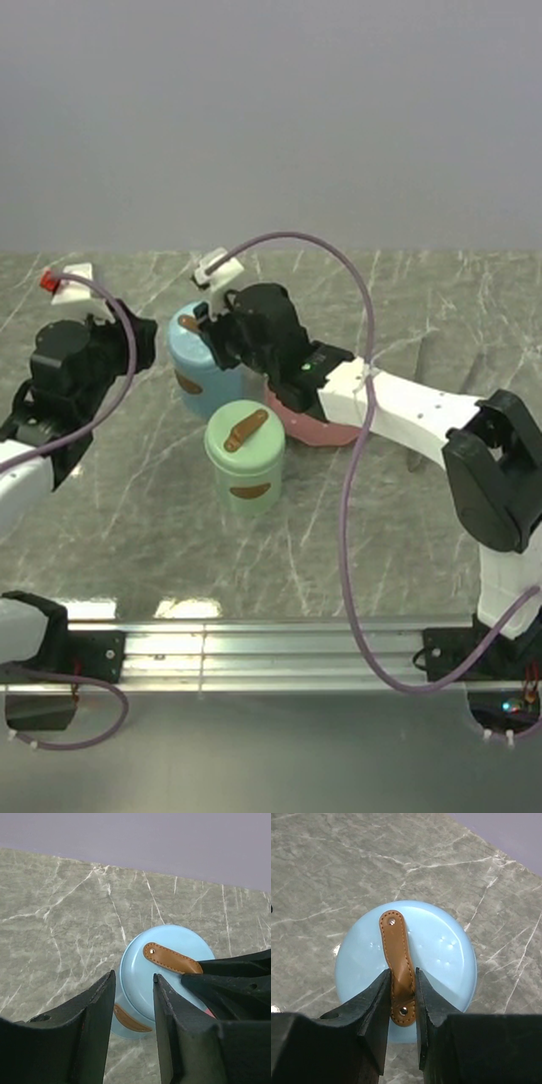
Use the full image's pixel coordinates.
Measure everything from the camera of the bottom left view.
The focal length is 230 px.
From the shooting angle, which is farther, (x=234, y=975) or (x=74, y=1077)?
(x=234, y=975)

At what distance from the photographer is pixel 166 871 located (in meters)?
0.565

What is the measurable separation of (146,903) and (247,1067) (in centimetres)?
48.3

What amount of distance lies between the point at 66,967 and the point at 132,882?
256mm

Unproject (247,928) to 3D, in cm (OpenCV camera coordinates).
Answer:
(29.1, -5.3, 57.3)

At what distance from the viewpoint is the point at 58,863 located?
47.1cm

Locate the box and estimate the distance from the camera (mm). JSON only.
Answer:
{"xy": [184, 941], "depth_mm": 242}

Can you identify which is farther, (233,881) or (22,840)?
(233,881)

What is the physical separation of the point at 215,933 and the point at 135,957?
1.155ft

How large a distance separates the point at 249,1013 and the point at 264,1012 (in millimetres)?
14

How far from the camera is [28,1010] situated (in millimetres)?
326

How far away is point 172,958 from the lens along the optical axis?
0.225 metres

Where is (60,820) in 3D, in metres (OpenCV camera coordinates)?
(-0.141, -0.241, 0.427)

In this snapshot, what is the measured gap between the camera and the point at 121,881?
0.506 metres

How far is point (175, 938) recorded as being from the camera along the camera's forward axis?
0.790 ft

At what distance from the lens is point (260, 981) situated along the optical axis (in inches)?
5.99

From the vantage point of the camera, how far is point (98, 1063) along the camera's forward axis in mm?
102

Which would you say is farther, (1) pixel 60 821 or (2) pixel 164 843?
(2) pixel 164 843
